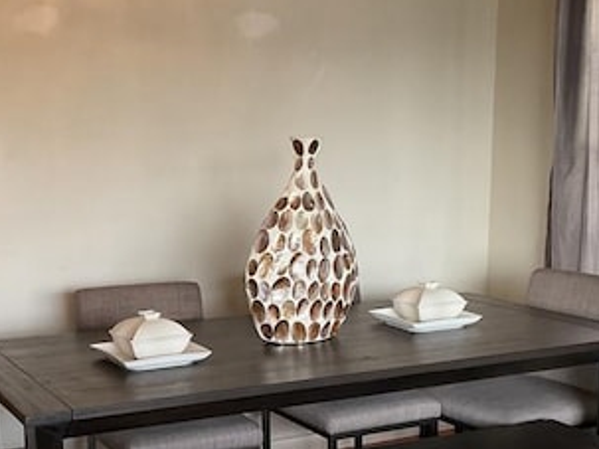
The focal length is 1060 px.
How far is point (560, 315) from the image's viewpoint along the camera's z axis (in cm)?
347

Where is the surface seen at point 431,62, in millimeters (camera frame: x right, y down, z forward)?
(534, -652, 4450)

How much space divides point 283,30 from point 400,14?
0.53m

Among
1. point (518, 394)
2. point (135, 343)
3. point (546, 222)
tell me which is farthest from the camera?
point (546, 222)

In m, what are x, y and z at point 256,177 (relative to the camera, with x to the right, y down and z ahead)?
(-0.17, -0.18, 4.10)

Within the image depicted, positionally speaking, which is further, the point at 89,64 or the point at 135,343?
the point at 89,64

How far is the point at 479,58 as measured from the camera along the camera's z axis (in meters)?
4.55

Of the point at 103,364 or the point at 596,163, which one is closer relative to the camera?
the point at 103,364

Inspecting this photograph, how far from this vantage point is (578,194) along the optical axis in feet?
13.2

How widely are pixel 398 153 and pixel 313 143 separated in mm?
1548

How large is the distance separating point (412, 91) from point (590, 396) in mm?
1505

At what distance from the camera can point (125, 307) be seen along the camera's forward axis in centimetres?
341

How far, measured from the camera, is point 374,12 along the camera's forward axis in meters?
4.31

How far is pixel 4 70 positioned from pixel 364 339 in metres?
1.55

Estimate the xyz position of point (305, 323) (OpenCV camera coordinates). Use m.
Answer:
(0.02, 0.28, 2.98)

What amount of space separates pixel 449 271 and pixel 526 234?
36cm

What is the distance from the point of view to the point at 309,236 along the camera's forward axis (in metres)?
2.91

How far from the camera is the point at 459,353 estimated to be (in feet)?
9.51

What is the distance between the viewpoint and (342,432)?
332 cm

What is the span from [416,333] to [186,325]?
0.71 metres

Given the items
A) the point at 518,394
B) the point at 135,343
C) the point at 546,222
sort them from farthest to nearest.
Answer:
the point at 546,222, the point at 518,394, the point at 135,343

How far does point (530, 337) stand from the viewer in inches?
123

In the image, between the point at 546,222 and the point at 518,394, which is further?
the point at 546,222
